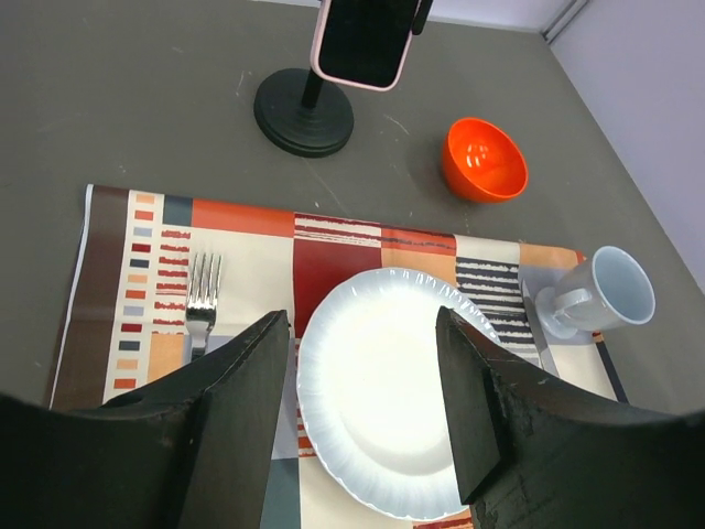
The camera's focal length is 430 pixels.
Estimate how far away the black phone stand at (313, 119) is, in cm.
46.8
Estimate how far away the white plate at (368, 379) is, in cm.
36.3
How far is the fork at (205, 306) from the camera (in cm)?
34.4
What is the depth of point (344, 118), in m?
0.500
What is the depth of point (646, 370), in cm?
54.4
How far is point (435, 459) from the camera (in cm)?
36.1
